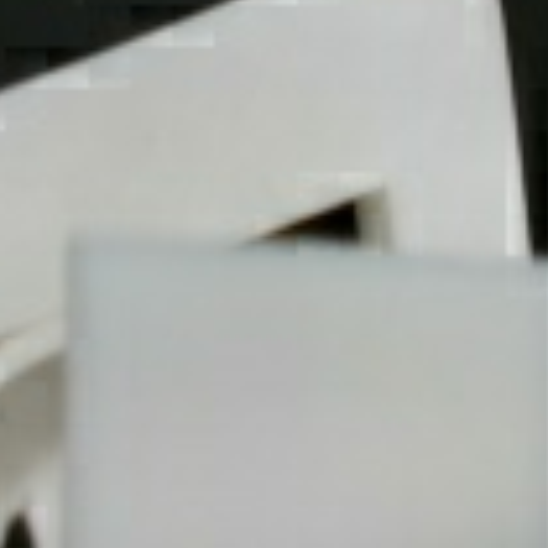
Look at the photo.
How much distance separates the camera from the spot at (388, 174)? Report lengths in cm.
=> About 12.4 centimeters.
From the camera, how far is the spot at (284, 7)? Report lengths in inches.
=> About 4.7 inches.
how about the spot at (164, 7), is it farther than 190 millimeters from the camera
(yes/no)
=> No.
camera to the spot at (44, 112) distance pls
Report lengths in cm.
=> About 11.7 centimeters.
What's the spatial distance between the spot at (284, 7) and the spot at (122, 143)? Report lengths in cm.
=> About 2.6 centimeters.
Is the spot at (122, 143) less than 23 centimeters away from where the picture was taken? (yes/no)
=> Yes.
